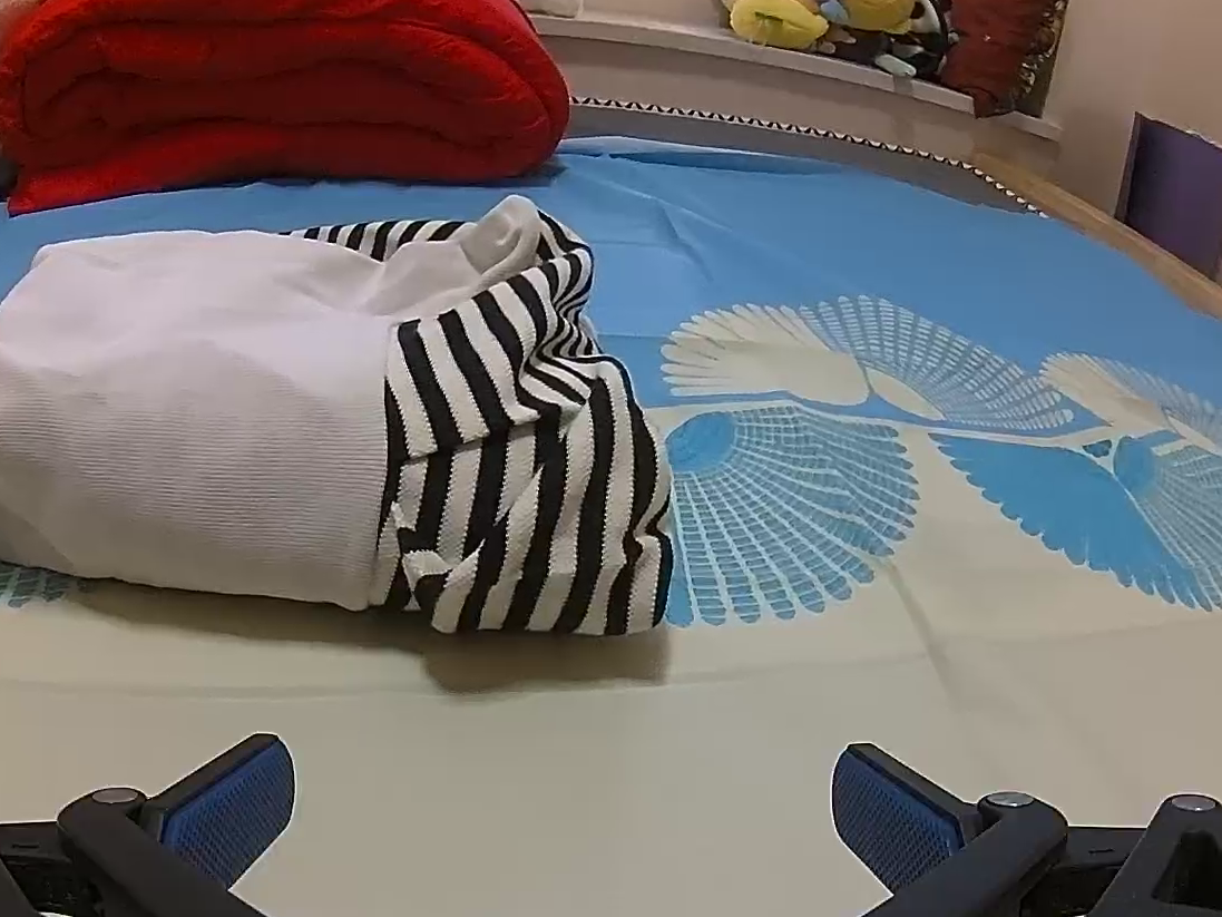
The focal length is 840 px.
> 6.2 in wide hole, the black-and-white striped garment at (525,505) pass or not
yes
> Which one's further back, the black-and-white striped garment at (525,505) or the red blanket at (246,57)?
the red blanket
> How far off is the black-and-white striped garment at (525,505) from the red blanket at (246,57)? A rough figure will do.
about 62 cm
